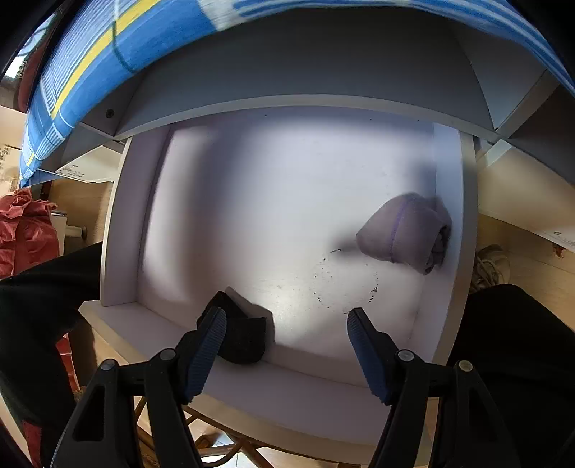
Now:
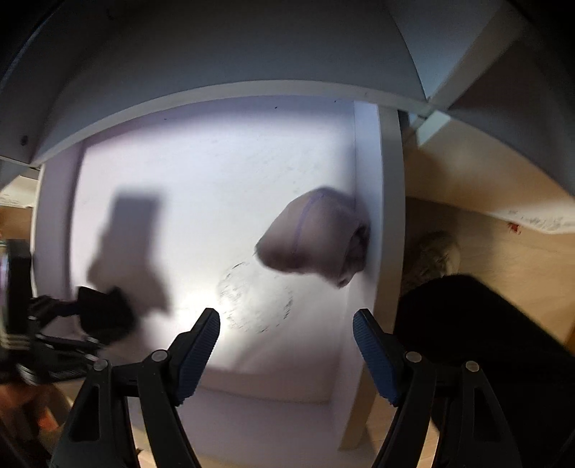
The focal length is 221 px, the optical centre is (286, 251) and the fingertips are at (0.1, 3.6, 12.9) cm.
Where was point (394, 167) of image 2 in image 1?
[471, 181]
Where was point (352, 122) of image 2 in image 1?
[432, 140]
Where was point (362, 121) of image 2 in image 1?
[441, 140]
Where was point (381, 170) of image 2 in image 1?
[461, 184]
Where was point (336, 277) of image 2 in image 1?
[423, 266]
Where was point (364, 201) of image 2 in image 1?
[445, 207]
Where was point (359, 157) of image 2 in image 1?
[440, 171]
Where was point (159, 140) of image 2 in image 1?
[257, 133]
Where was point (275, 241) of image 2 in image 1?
[374, 232]
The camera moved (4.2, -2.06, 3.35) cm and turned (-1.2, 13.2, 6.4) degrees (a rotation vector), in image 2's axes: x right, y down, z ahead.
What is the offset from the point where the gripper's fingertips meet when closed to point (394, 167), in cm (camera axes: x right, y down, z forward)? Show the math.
Same point in image 1: (471, 181)
Lens distortion: too large to triangulate
Depth by eye ≈ 12.5 cm
Right of the camera ≈ 7.0 cm
Down from the camera ≈ -5.5 cm
Offset = (right, down, depth) − fingertips = (7.0, -5.5, 12.5) − (0.1, 3.6, 12.9) = (6.9, -9.1, -0.4) cm
Would closing now pinch that exact spot? no
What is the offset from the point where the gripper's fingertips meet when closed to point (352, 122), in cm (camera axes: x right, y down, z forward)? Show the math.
Same point in image 1: (432, 140)
Lens distortion: too large to triangulate
Depth by eye ≈ 19.5 cm
Right of the camera ≈ 6.8 cm
Down from the camera ≈ -13.4 cm
Offset = (right, down, depth) − fingertips = (6.8, -13.4, 19.5) − (0.1, 3.6, 12.9) = (6.7, -17.0, 6.6) cm
Would closing now pinch that exact spot? no
